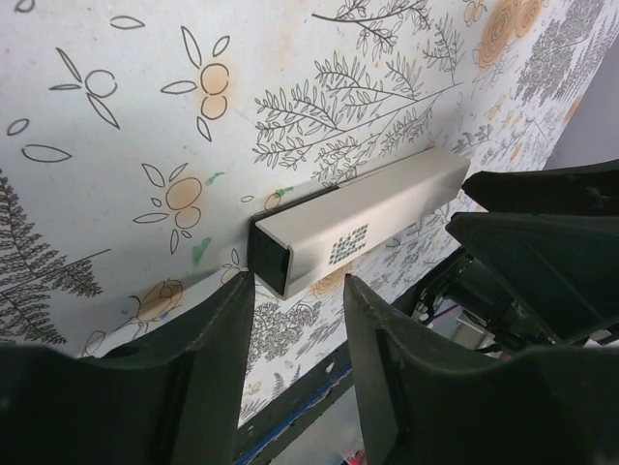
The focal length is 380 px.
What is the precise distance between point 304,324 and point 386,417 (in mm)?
176

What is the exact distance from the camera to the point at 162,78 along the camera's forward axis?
98 millimetres

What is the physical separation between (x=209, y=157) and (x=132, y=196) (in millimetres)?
27

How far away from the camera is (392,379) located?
6.6 cm

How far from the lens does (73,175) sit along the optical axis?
95 mm

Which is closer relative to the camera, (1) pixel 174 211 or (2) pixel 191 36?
(2) pixel 191 36

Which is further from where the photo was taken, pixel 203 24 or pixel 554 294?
pixel 554 294

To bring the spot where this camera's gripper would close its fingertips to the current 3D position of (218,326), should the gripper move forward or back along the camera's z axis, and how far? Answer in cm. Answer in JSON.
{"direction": "back", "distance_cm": 5.9}

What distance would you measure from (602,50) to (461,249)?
282mm

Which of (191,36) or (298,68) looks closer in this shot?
(191,36)

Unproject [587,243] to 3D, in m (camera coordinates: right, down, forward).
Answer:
(0.129, 0.003, 0.169)

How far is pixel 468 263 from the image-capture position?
18.05 inches

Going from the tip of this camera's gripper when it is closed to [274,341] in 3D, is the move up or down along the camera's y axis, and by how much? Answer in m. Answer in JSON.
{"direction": "down", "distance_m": 0.044}

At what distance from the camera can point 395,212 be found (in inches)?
7.34

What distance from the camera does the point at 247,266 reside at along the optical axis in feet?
0.547

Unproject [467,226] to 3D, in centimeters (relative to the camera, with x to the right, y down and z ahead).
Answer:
(8.5, -0.5, 19.5)

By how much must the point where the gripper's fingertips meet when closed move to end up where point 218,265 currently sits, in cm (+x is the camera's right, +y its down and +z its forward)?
(-3.2, -0.6, 0.3)

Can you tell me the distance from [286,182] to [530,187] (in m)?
0.157

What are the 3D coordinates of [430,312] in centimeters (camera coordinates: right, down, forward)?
(14.8, 8.7, 43.4)

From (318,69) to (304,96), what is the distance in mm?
11

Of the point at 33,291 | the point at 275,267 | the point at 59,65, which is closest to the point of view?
the point at 59,65

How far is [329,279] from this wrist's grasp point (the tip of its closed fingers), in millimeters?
87

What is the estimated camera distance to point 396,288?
348mm

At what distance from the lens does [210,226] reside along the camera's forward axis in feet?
0.454

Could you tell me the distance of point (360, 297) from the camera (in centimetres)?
11.4

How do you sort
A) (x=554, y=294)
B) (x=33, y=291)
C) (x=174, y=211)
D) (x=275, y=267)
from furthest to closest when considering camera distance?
(x=554, y=294) > (x=275, y=267) > (x=174, y=211) > (x=33, y=291)
